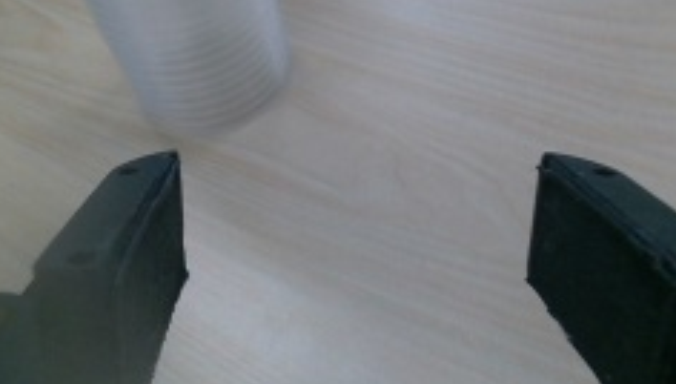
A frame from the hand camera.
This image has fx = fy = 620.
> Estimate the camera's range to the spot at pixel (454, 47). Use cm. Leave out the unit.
26.3
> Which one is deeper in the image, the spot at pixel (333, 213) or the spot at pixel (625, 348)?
spot at pixel (333, 213)
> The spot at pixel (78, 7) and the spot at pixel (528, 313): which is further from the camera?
spot at pixel (78, 7)
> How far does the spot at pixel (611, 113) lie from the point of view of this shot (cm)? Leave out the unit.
22.8
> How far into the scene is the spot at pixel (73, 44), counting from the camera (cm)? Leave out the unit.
30.6
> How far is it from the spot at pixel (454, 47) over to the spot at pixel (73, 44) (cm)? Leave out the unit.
18.9
